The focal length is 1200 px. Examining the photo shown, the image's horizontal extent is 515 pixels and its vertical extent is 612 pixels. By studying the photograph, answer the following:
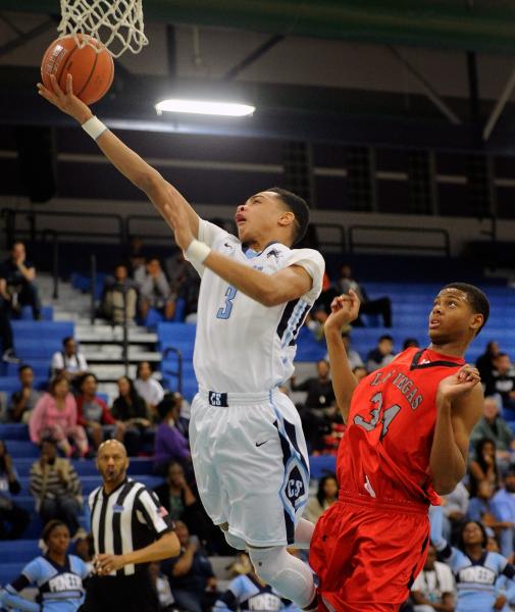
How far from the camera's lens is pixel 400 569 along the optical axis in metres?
6.04

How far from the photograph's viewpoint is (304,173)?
27797 millimetres

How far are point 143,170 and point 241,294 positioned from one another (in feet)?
2.57

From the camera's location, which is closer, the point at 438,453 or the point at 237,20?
the point at 438,453

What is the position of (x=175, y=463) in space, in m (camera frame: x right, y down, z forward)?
(-0.98, 1.89, 14.38)

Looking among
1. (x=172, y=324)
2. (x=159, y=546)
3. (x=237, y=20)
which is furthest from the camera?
(x=172, y=324)

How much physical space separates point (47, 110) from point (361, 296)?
7329 millimetres

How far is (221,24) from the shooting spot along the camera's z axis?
14.6 meters

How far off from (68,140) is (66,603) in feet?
49.0

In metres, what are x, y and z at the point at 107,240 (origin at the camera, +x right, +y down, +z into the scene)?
(-3.08, -1.35, 24.61)

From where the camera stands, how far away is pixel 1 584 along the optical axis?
1317cm

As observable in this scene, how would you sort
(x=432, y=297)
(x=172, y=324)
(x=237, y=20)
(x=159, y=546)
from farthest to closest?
(x=432, y=297) → (x=172, y=324) → (x=237, y=20) → (x=159, y=546)

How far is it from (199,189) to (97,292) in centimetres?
557

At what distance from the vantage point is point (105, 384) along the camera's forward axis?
18672 mm

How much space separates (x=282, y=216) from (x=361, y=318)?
15.8m

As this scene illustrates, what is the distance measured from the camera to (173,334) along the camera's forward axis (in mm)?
19562

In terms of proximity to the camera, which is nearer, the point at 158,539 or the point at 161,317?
the point at 158,539

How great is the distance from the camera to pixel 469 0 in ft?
49.9

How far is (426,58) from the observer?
27438 millimetres

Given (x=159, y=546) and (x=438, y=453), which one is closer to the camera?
(x=438, y=453)

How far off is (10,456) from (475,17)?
814 cm

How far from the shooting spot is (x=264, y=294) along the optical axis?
550 centimetres

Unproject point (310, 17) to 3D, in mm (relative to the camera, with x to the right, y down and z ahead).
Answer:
(651, -3539, 14727)
